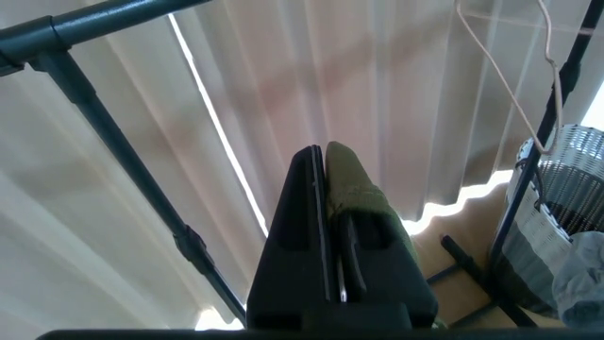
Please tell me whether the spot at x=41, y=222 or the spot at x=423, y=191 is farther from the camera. The spot at x=423, y=191 lies farther out.
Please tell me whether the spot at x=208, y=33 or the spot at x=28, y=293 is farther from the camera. The spot at x=28, y=293 lies farther out.
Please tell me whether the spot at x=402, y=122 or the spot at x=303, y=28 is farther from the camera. The spot at x=402, y=122 lies farther out.
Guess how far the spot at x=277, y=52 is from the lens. About 59 centimeters.
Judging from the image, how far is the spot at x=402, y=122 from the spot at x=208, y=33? They're about 56 centimeters apart.
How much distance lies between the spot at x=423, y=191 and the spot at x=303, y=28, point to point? About 73 centimeters apart.
